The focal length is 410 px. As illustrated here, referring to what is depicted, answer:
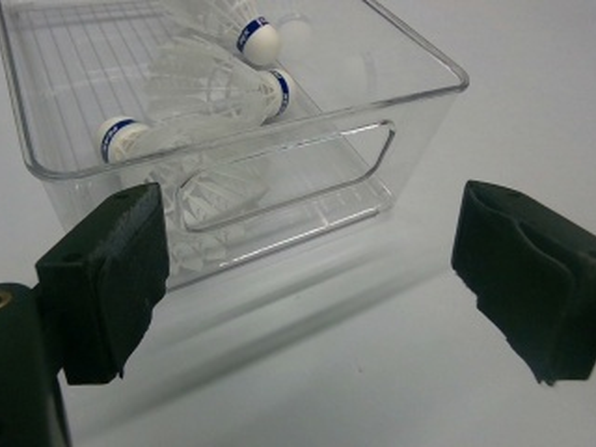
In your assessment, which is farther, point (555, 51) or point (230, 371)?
point (555, 51)

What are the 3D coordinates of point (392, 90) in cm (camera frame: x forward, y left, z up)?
(20.1, -4.6, 6.6)

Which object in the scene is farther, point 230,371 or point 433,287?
point 433,287

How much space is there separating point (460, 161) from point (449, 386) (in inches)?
5.68

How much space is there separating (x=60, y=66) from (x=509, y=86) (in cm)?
32.6

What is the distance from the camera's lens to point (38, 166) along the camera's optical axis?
0.316 feet

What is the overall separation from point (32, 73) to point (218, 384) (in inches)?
8.50

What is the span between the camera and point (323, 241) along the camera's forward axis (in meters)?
0.20

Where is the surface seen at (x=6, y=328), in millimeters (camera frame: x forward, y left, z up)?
(61, 45, -16)

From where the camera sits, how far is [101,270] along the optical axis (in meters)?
0.07

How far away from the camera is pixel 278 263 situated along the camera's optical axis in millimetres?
185

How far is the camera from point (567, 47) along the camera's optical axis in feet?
1.30

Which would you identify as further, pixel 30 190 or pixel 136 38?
pixel 136 38

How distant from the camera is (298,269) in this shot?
0.18 meters

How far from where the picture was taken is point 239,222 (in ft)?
0.62

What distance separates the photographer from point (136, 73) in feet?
0.83

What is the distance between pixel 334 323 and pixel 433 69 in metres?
0.11
